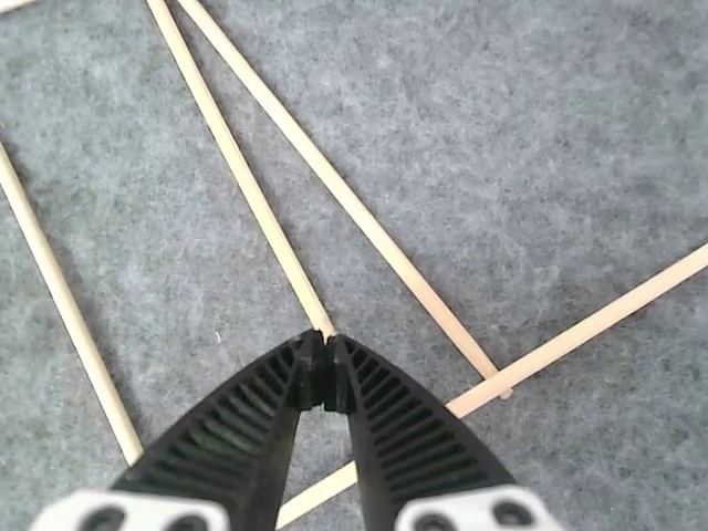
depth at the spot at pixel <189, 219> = 17 centimetres
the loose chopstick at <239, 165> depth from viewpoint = 17 centimetres
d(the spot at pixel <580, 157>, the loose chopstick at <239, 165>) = 11 centimetres
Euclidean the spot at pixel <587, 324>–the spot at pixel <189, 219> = 13 centimetres
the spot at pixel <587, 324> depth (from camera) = 15 centimetres
